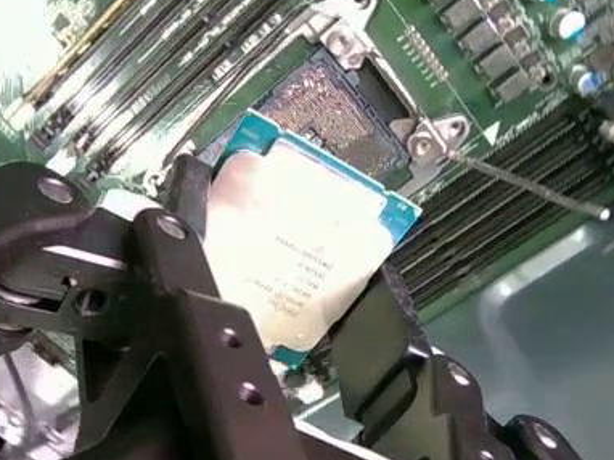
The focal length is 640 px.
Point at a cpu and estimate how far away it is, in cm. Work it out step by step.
Pixel: (307, 234)
Edges: (206, 197), (362, 292)
Span in pixels = √((362 − 206)² + (292 − 197)²) = 183 px
Physical span ≈ 4.3 cm
Depth = focal length × physical span / span in pixels = 640 × 4.3 / 183 = 15.0 cm
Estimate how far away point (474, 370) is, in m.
0.232
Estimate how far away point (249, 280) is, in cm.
14.6
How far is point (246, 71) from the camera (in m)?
0.215
